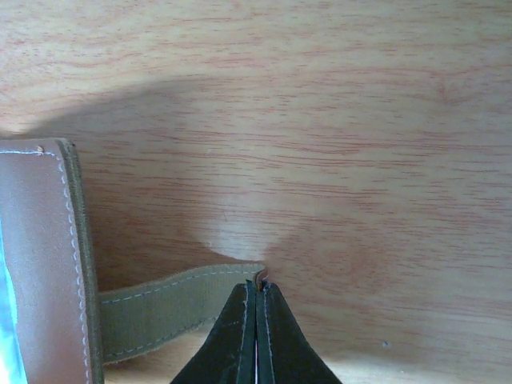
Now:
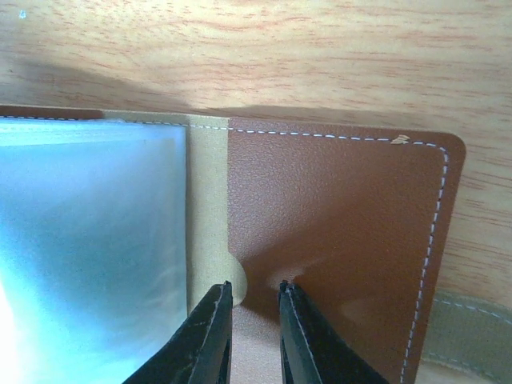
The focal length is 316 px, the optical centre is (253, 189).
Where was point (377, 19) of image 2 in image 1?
[187, 50]
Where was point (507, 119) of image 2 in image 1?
[284, 113]
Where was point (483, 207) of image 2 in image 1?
[284, 181]
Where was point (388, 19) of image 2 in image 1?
[194, 50]
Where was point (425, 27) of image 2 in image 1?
[219, 53]
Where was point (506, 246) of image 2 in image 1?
[305, 208]
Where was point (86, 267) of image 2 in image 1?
out of view
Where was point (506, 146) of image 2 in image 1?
[288, 133]
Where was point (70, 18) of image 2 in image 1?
out of view
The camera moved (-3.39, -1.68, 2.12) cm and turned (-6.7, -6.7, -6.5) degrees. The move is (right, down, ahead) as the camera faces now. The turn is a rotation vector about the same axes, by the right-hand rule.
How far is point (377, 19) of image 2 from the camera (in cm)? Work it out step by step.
In image 1: (187, 50)
Lens distortion: small
Without the rotation = (187, 50) rotated by (6.7, 6.7, 6.5) degrees = (241, 1)
Shift in x = 241 - 377 = -136 px
Pixels from centre = 241 - 253 = -12 px
Depth = (focal length * move right - pixels from centre * move ahead) / shift = (316 * (-3.39) - (-12) * 2.12) / (-136) = (-1071.24 - (-25.44)) / (-136) = -1045.8 / (-136) = 7.7 cm
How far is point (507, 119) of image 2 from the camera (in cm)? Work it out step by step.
In image 1: (284, 113)
Lens distortion: small
Without the rotation = (284, 113) rotated by (6.7, 6.7, 6.5) degrees = (335, 77)
Shift in x = 335 - 507 = -172 px
Pixels from centre = 335 - 253 = 82 px
Depth = (focal length * move right - pixels from centre * move ahead) / shift = (316 * (-3.39) - 82 * 2.12) / (-172) = (-1071.24 - 173.84) / (-172) = -1245.08 / (-172) = 7.2 cm
